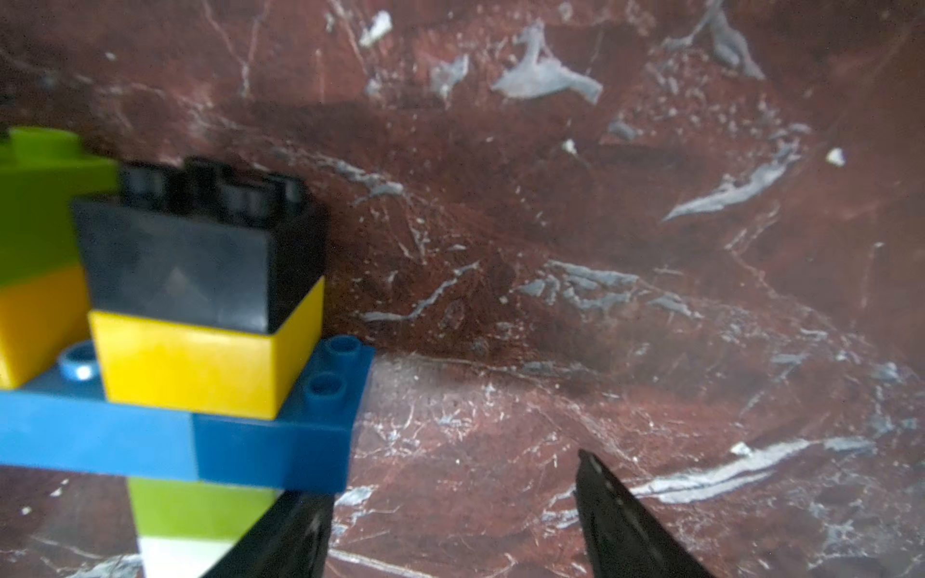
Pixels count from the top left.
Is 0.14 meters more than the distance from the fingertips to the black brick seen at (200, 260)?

Yes.

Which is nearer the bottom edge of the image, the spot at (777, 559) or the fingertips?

The spot at (777, 559).

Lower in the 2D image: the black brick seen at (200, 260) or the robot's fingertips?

The robot's fingertips.

